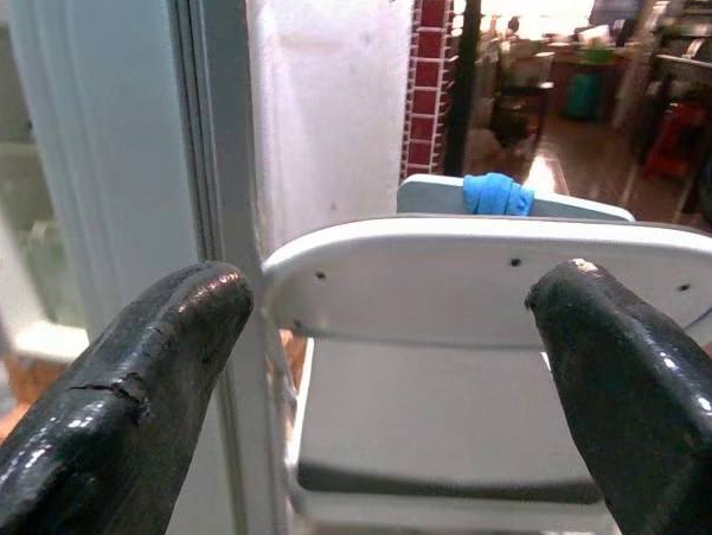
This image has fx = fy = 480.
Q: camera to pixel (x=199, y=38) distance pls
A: 21.4cm.
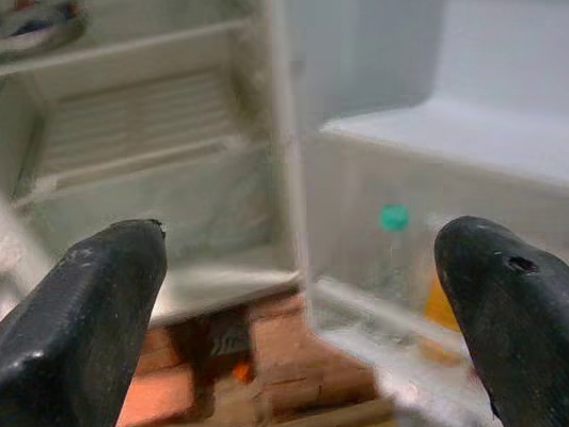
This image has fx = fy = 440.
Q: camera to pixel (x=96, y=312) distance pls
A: 6.4cm.
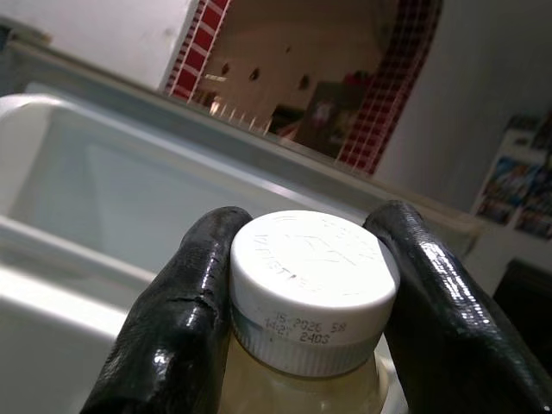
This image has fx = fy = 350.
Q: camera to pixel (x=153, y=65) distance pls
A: 81.7cm.
